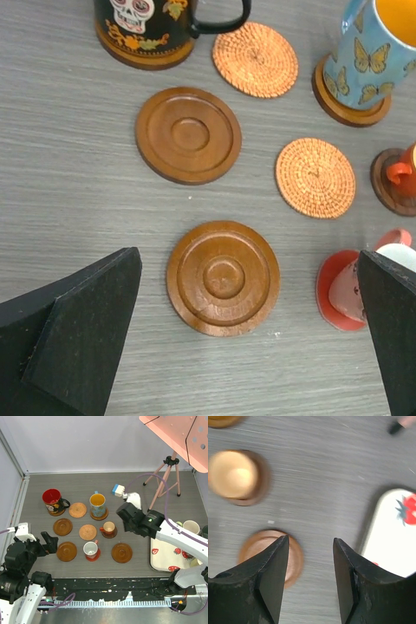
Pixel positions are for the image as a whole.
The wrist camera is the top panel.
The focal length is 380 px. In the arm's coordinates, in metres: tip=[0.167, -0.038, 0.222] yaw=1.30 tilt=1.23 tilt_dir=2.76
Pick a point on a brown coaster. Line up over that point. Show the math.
Brown coaster: pixel (223, 277)
Spot straight below the gripper: (183, 302)
Error right in the picture: about 0.037 m
Error up in the picture: about 0.025 m
Picture right, in the arm's axes = (cos(yaw), sin(yaw)) = (cos(1.30), sin(1.30)) = (0.267, 0.964)
Picture up, in the arm's axes = (-sin(yaw), cos(yaw)) = (-0.964, 0.267)
Move = error right * picture right + error up * picture up = 0.037 * (0.267, 0.964) + 0.025 * (-0.964, 0.267) = (-0.014, 0.042) m
Goal = tip + move = (0.167, -0.038) + (-0.014, 0.042) = (0.153, 0.004) m
Length of the move = sqrt((-0.014)^2 + 0.042^2) = 0.044 m
Lined up to begin with (within 0.02 m)? 0.044 >= 0.02, so no
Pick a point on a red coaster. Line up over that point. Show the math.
Red coaster: pixel (327, 286)
Spot straight below the gripper: (183, 302)
Error right in the picture: about 0.148 m
Error up in the picture: about 0.020 m
Picture right, in the arm's axes = (cos(yaw), sin(yaw)) = (cos(1.30), sin(1.30)) = (0.267, 0.964)
Picture up, in the arm's axes = (-sin(yaw), cos(yaw)) = (-0.964, 0.267)
Move = error right * picture right + error up * picture up = 0.148 * (0.267, 0.964) + 0.020 * (-0.964, 0.267) = (0.020, 0.148) m
Goal = tip + move = (0.167, -0.038) + (0.020, 0.148) = (0.187, 0.110) m
Length of the move = sqrt(0.020^2 + 0.148^2) = 0.149 m
Lined up to begin with (within 0.02 m)? 0.149 >= 0.02, so no
